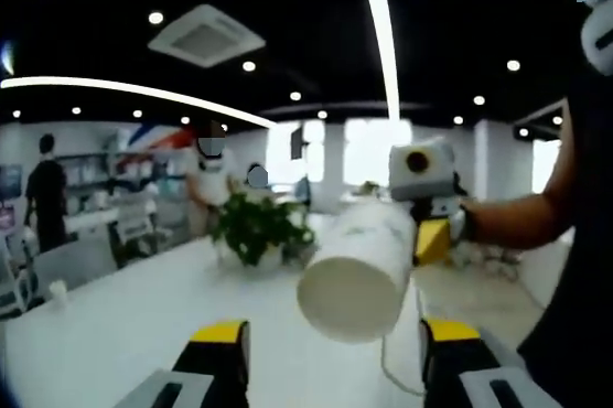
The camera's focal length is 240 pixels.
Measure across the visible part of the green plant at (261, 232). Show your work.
Actual size ~ 37.9 cm
Edge pixels: (216, 224), (312, 241)
Size in the image = sqrt((312 - 216)**2 + (241 - 224)**2) = 97 px
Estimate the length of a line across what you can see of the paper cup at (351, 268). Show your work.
Actual size ~ 4.9 cm
Edge pixels: (313, 258), (407, 283)
Size in the image = sqrt((407 - 313)**2 + (283 - 258)**2) = 97 px
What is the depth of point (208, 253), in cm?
108.4
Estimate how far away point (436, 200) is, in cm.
24.3
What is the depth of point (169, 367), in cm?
34.7
